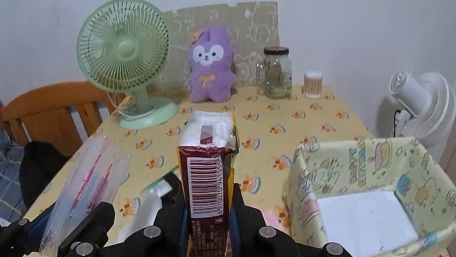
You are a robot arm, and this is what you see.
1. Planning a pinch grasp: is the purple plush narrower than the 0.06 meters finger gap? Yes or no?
no
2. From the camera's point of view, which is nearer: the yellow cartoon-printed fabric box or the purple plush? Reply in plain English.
It's the yellow cartoon-printed fabric box.
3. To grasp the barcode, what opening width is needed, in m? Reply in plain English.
About 0.014 meters, judging by the image.
